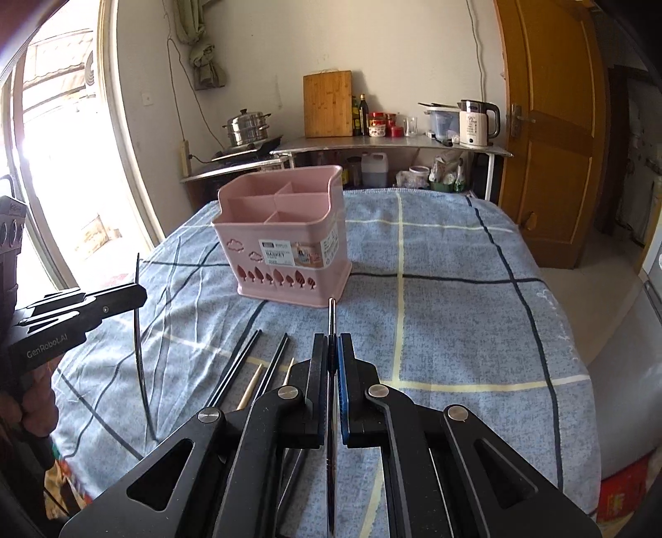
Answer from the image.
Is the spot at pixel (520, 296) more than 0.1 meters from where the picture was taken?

Yes.

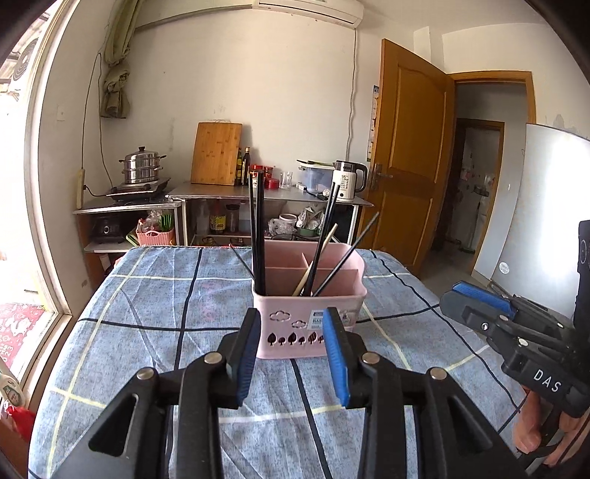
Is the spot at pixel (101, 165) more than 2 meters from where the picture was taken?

No.

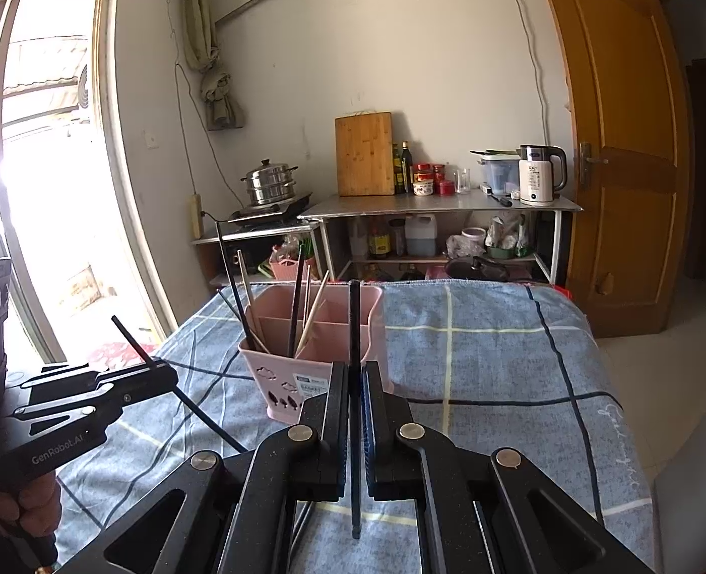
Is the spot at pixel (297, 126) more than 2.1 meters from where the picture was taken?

No.

